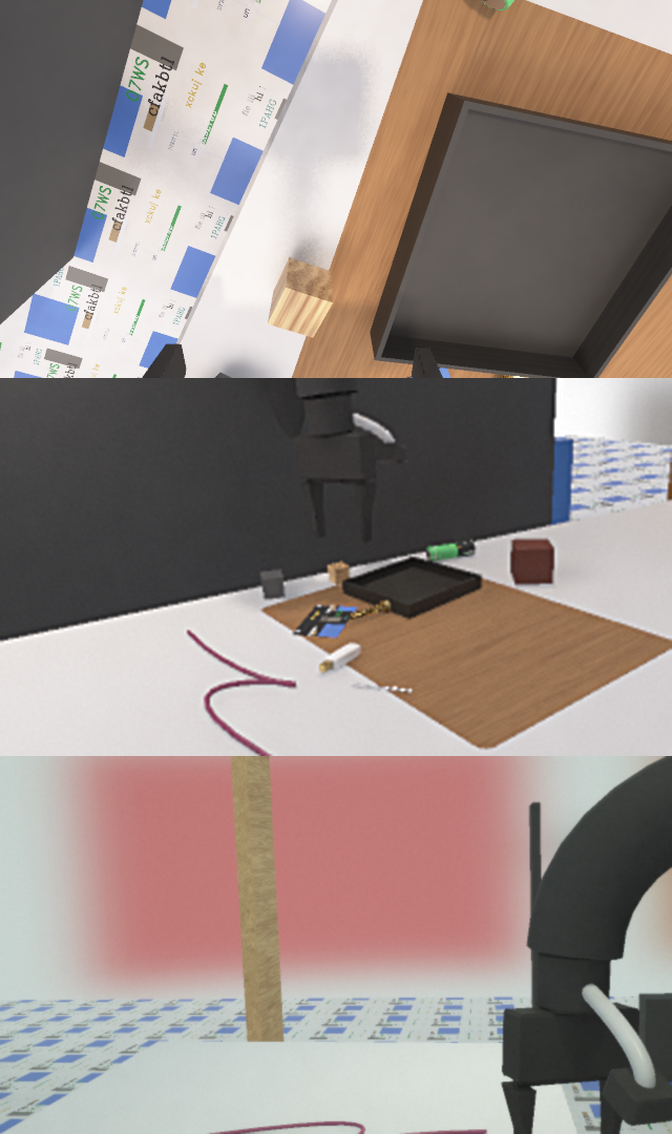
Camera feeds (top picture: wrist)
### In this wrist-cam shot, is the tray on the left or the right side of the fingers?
right

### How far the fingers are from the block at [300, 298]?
about 35 millimetres

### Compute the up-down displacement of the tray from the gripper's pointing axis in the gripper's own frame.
up 9 millimetres

